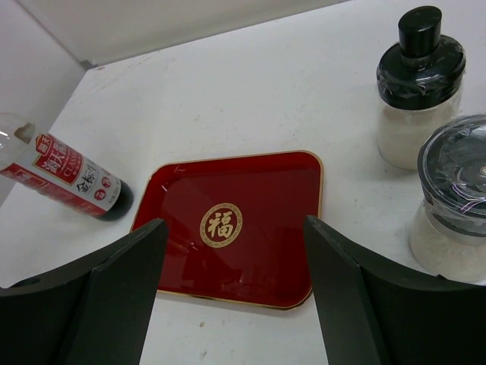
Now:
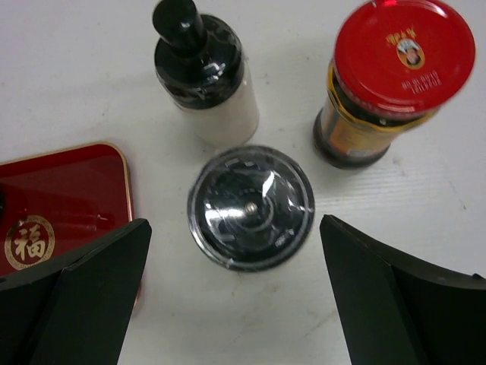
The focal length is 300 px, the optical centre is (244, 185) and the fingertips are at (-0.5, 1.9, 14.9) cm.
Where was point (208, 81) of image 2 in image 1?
[431, 79]
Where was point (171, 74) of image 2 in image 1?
[395, 74]
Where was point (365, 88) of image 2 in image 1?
out of view
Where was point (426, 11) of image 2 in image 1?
out of view
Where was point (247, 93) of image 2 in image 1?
[455, 108]
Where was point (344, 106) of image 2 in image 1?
out of view
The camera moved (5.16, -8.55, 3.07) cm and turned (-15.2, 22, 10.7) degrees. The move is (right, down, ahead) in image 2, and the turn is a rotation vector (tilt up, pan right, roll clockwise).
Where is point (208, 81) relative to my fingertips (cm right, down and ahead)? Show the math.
Same point in image 1: (431, 79)
Lens distortion: small
Corrected for the turn = (431, 79) rotated by (15.2, -22, -10.7) degrees = (283, -23)
Parallax in y = -23 - 81 = -104 px
Pixels from centre = -23 - 185 = -208 px
Depth = (focal length * move down - pixels from centre * move ahead) / parallax = (300 * (-8.55) - (-208) * 3.07) / (-104) = (-2565 - (-638.56)) / (-104) = -1926.44 / (-104) = 18.5 cm
Right of the camera = (x - centre x) * depth / focal length = (208 - 244) * 18.5 / 300 = -2.2 cm
Down from the camera = (y - centre y) * depth / focal length = (81 - 185) * 18.5 / 300 = -6.4 cm
From the fingertips = (right, down, depth) - fingertips = (-2.2, -6.4, 18.5) - (-0.5, 1.9, 14.9) = (-1.7, -8.3, 3.6) cm
If I closed now, would that point be between the fingertips? no
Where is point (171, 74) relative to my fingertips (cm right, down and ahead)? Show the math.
Same point in image 1: (395, 74)
Lens distortion: small
Corrected for the turn = (395, 74) rotated by (15.2, -22, -10.7) degrees = (250, -29)
Parallax in y = -29 - 74 = -103 px
Pixels from centre = -29 - 185 = -214 px
Depth = (focal length * move down - pixels from centre * move ahead) / parallax = (300 * (-8.55) - (-214) * 3.07) / (-103) = (-2565 - (-656.98)) / (-103) = -1908.02 / (-103) = 18.5 cm
Right of the camera = (x - centre x) * depth / focal length = (171 - 244) * 18.5 / 300 = -4.5 cm
Down from the camera = (y - centre y) * depth / focal length = (74 - 185) * 18.5 / 300 = -6.8 cm
From the fingertips = (right, down, depth) - fingertips = (-4.5, -6.8, 18.5) - (-0.5, 1.9, 14.9) = (-4.0, -8.7, 3.6) cm
If I closed now, would that point be between the fingertips? no
